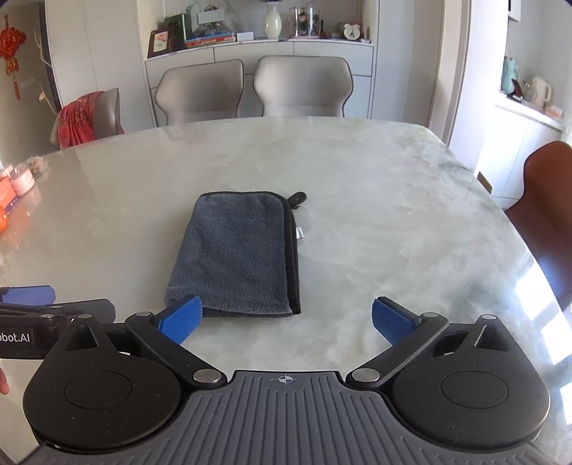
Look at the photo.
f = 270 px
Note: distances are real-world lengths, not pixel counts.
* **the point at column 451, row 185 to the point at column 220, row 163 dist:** 463 millimeters
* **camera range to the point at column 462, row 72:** 899 millimeters
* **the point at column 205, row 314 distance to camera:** 257 millimeters
